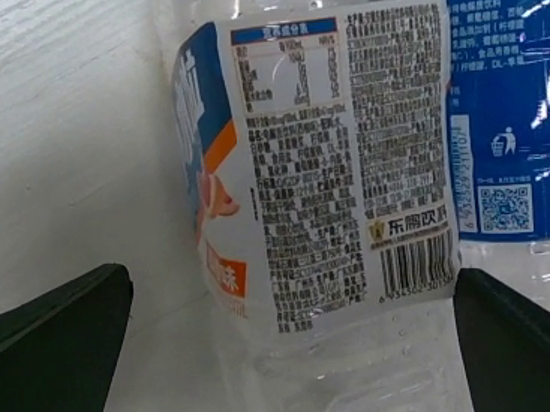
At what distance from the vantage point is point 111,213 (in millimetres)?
174

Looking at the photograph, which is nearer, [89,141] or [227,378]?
[89,141]

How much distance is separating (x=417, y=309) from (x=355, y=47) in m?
0.076

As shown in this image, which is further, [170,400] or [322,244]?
[170,400]

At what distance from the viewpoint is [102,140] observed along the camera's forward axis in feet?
0.552

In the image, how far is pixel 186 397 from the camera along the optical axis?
19.5 centimetres

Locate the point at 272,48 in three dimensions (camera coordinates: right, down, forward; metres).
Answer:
(0.000, -0.031, 0.117)

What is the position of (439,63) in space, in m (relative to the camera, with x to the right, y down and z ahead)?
(0.037, -0.032, 0.131)

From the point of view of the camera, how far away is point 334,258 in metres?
0.130

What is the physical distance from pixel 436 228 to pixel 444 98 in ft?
0.100

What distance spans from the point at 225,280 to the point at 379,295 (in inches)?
1.41

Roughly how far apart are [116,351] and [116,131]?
62mm

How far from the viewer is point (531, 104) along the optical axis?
0.141 metres

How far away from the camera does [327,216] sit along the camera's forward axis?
128mm

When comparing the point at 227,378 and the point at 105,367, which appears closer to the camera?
the point at 105,367

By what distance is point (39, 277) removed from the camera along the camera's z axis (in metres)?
0.172

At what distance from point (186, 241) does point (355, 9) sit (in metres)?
0.092

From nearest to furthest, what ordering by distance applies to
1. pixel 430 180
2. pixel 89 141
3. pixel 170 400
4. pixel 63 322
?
pixel 63 322 < pixel 430 180 < pixel 89 141 < pixel 170 400

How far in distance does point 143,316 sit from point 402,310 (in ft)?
0.266

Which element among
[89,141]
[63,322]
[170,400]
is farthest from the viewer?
[170,400]

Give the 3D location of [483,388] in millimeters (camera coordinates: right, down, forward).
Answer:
(44, 39, 121)

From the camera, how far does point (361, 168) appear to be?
0.418 ft

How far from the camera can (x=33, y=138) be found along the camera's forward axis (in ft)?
0.535
